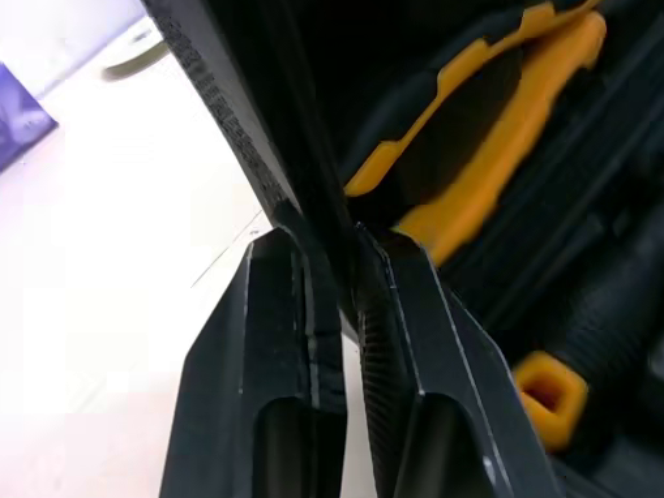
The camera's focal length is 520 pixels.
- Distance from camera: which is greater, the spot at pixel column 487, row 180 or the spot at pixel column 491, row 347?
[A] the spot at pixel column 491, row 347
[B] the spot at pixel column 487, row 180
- B
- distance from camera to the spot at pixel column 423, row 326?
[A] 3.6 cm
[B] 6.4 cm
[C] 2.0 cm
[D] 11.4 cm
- B
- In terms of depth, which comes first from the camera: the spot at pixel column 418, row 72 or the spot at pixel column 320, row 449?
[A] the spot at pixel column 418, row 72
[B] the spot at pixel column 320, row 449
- B
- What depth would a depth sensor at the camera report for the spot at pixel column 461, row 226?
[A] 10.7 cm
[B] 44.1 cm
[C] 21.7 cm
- A
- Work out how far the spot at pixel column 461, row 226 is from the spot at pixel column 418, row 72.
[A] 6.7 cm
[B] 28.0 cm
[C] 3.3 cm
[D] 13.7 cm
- C
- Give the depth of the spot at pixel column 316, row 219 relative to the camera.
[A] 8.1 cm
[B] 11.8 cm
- A
